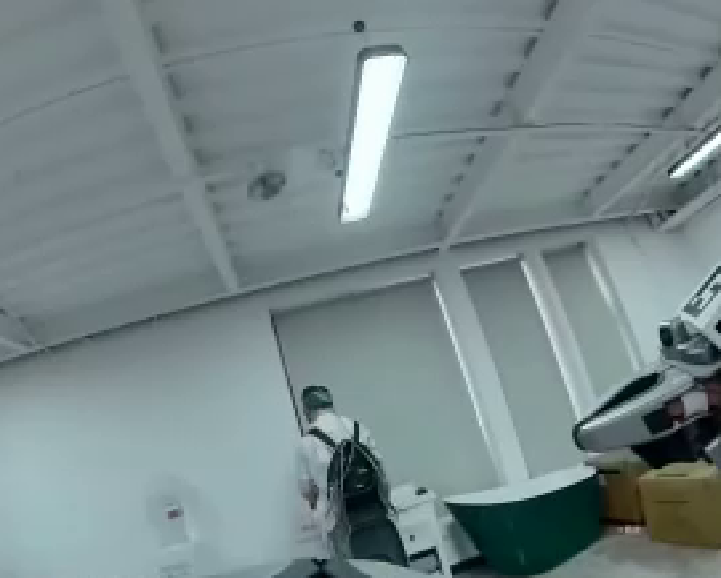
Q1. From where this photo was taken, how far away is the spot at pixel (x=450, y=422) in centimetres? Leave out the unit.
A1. 357

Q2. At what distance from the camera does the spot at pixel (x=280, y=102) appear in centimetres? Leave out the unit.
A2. 200

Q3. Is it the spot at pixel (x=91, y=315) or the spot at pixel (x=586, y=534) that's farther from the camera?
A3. spot at pixel (x=91, y=315)

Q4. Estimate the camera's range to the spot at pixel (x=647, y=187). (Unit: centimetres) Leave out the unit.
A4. 436

